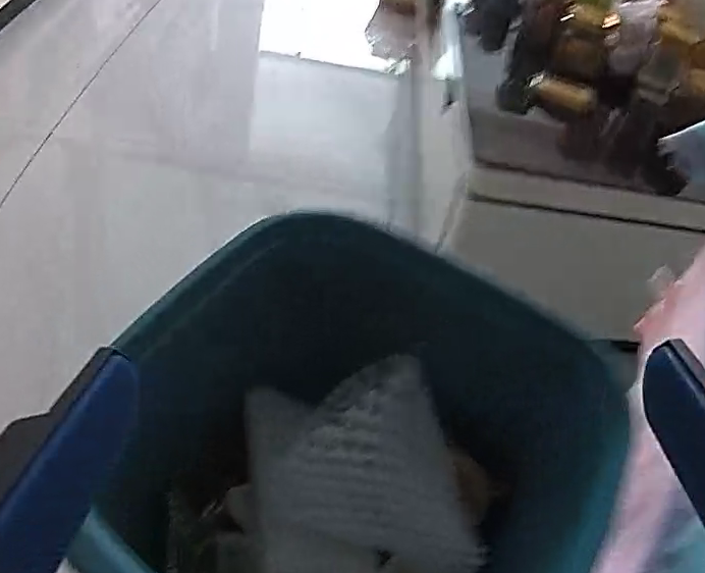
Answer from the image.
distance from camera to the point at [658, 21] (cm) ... 89
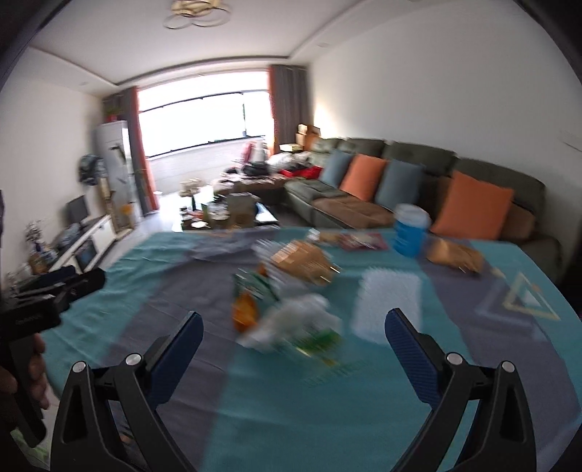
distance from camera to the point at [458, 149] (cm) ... 120
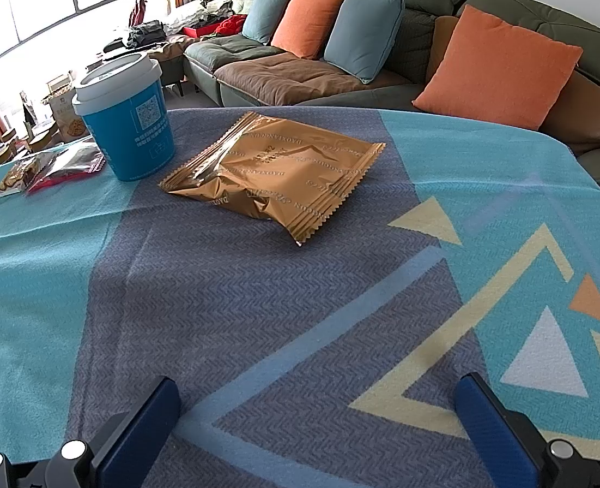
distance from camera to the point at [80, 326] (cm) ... 13
